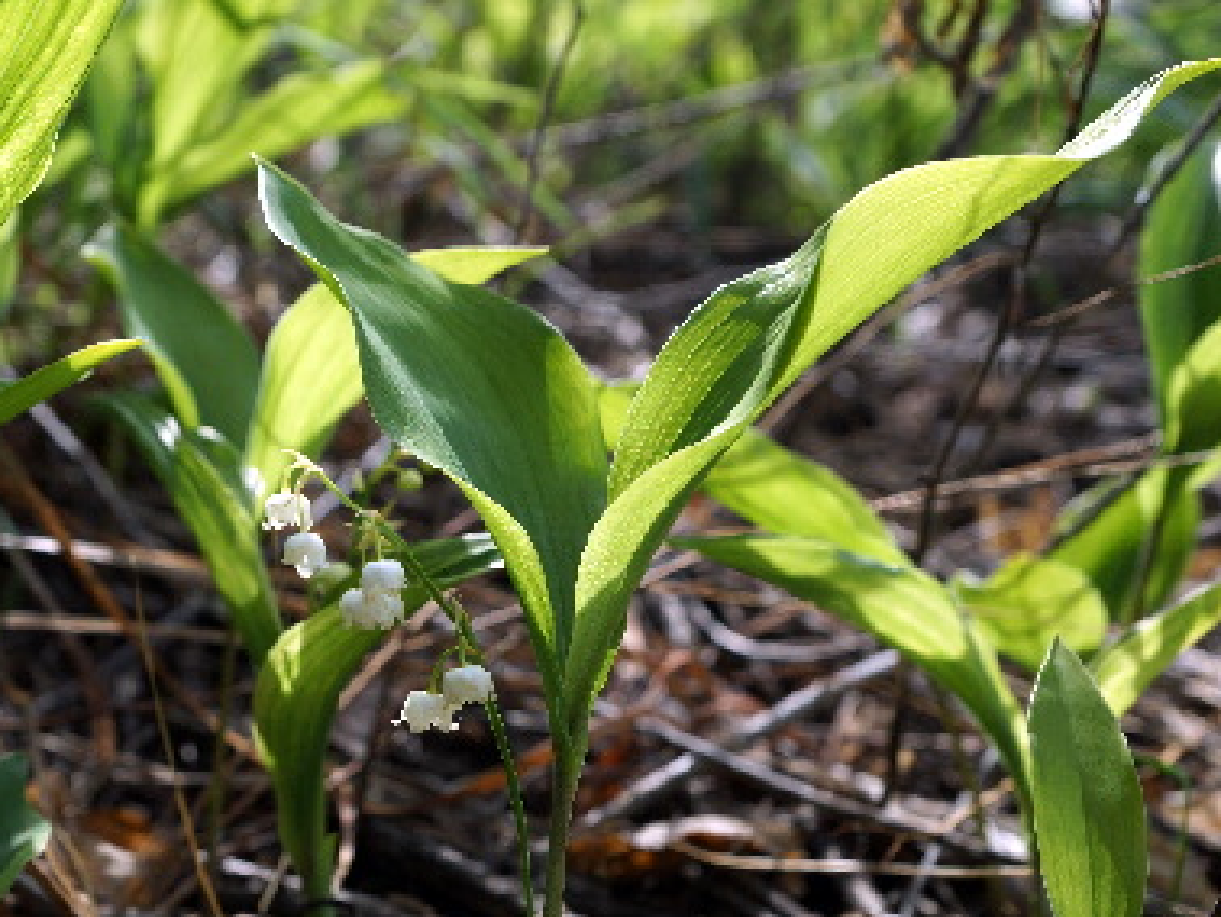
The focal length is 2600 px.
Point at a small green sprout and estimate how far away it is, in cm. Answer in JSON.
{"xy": [1090, 860], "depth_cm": 45.5}
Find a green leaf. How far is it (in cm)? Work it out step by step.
Position in the image: (473, 398)
Opposite edges: (266, 166), (563, 676)
Size in pixels = √((563 − 266)² + (676 − 166)²) = 590 px
Actual size ≈ 10.4 cm
Depth = focal length × actual size / size in pixels = 2600 × 10.4 / 590 = 45.8 cm
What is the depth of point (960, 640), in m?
0.524
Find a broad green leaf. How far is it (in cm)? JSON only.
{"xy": [793, 337], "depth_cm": 42.4}
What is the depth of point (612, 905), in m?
0.595
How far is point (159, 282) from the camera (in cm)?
58.4
